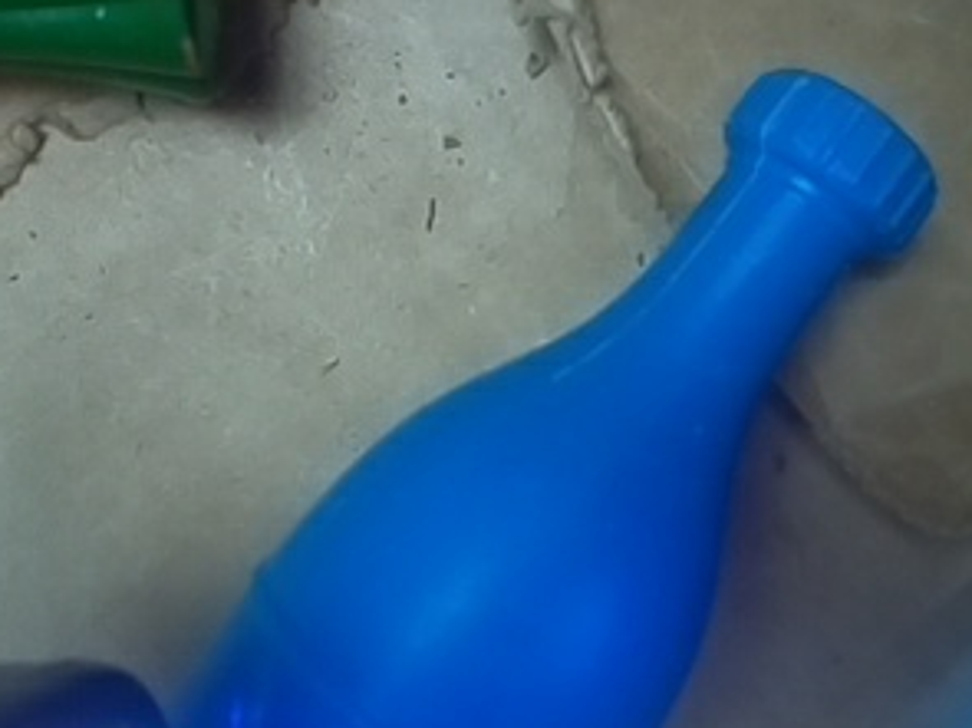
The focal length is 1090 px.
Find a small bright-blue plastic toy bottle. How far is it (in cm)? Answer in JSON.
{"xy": [439, 683], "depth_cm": 7.7}
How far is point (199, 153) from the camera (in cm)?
10.2
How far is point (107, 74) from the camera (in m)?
0.09
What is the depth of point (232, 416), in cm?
10.3
